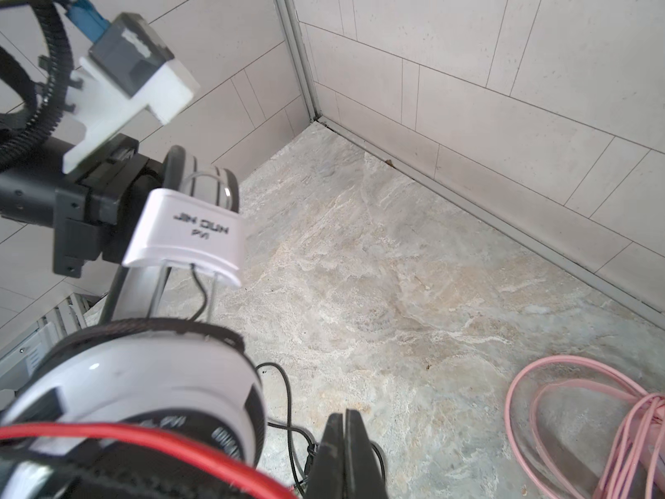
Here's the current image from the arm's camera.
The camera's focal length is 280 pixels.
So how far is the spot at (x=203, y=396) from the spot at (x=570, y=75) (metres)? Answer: roughly 0.478 metres
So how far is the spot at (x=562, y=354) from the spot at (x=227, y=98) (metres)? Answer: roughly 0.800 metres
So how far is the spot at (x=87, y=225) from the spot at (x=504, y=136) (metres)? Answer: roughly 0.526 metres
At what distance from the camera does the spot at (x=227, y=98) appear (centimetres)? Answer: roughly 67.7 centimetres
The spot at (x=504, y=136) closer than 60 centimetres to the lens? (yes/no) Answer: yes
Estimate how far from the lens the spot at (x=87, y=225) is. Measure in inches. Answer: roughly 7.0 inches
